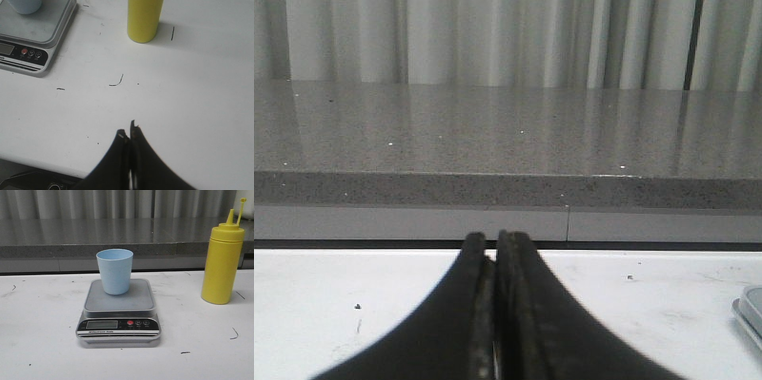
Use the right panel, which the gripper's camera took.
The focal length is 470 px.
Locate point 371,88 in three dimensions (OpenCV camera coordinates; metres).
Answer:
(-0.304, -0.226, 1.026)

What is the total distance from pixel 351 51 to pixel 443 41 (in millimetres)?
215

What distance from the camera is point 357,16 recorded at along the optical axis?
103.8 cm

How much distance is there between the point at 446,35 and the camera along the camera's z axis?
1.080 m

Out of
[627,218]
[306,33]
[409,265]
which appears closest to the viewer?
[409,265]

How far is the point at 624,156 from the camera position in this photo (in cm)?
60.7

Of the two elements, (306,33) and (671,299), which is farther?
(306,33)

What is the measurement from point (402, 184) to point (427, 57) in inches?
24.86

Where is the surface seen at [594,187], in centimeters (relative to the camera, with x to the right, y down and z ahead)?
(9.9, -0.3, 53.8)

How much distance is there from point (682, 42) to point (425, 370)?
46.77 inches

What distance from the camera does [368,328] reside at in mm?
422

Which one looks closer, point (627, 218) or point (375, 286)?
point (375, 286)

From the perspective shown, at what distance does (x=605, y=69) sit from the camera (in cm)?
114.9

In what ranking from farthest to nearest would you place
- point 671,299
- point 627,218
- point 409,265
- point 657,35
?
point 657,35
point 627,218
point 409,265
point 671,299

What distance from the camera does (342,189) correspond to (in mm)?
526

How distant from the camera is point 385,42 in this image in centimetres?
107.5

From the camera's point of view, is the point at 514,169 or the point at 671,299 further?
the point at 514,169

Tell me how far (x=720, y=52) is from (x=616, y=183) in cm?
78.5

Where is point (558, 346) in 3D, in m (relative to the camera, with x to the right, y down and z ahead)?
(0.007, 0.023, 0.071)

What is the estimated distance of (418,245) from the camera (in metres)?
0.565

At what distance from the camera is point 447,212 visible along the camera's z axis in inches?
21.53

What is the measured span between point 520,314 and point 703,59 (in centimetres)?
119.3

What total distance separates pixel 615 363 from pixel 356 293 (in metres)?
0.441
